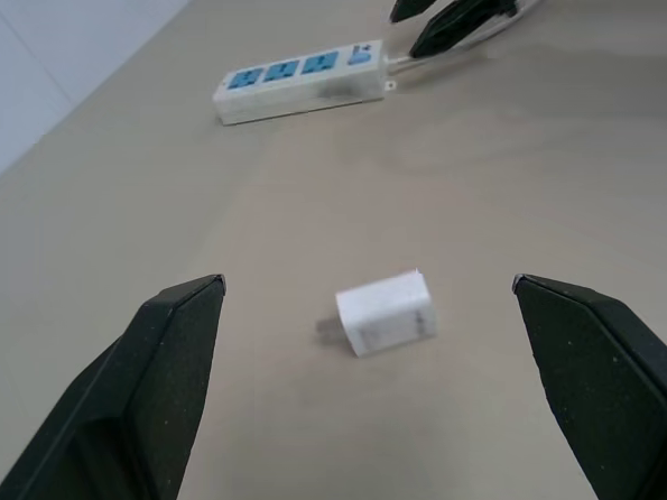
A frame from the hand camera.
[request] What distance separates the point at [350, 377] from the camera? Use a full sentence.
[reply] As far as I can tell, the point at [350, 377] is 8.5 inches from the camera.
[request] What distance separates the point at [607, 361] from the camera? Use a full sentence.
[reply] As far as I can tell, the point at [607, 361] is 2.7 inches from the camera.
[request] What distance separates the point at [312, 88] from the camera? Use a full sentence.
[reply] As far as I can tell, the point at [312, 88] is 15.2 inches from the camera.
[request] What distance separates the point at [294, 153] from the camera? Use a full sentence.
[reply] As far as I can tell, the point at [294, 153] is 14.4 inches from the camera.
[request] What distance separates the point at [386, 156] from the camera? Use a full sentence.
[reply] As far as I can tell, the point at [386, 156] is 12.9 inches from the camera.
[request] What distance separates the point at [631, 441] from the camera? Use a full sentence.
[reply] As far as I can tell, the point at [631, 441] is 2.6 inches from the camera.
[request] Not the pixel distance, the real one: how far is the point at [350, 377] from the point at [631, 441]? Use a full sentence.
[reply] The actual distance between the point at [350, 377] and the point at [631, 441] is close to 6.2 inches.
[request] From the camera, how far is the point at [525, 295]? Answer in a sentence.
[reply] The distance between the camera and the point at [525, 295] comes out to 4.0 inches.
